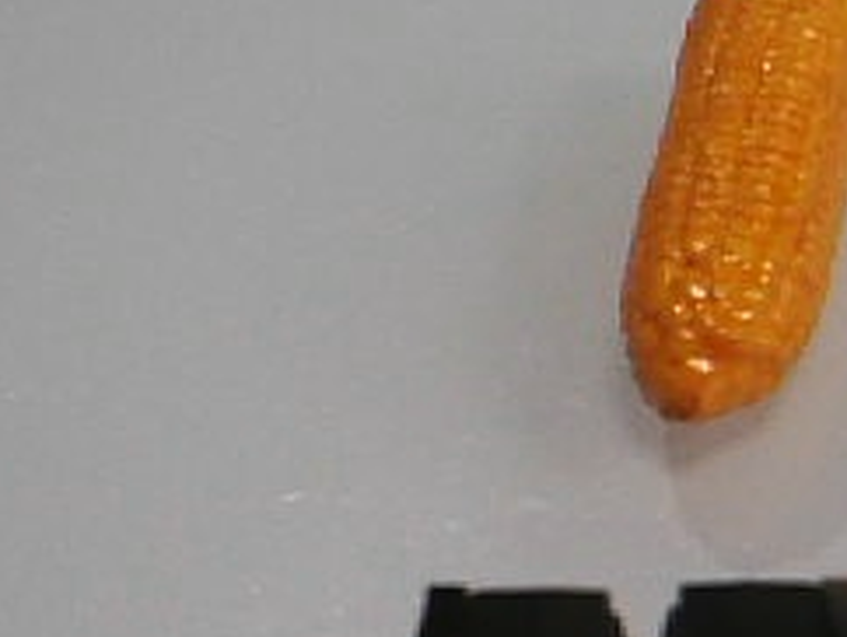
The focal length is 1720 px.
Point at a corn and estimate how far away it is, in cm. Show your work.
Location: (782, 61)
Edges: (656, 162), (846, 209)
Span in the image = √((846 - 656)² + (209 - 162)²) = 196 px
Real span ≈ 3.9 cm
Depth = focal length × real span / span in the image = 1720 × 3.9 / 196 = 34.2 cm
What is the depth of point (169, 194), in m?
0.41
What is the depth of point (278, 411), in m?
0.35
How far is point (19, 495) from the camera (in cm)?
33.8
